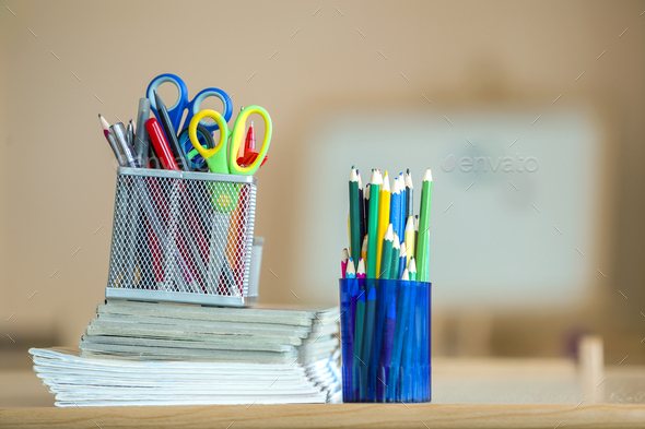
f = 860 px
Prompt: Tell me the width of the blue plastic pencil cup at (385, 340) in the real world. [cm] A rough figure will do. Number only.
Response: 6

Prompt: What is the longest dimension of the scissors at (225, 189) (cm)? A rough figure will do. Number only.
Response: 14

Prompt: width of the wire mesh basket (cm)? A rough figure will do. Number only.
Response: 11

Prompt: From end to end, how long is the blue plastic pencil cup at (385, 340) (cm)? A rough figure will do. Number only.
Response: 9

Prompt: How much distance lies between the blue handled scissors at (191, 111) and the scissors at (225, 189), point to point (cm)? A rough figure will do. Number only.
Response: 8

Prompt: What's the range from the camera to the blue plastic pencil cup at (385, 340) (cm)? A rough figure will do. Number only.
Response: 62

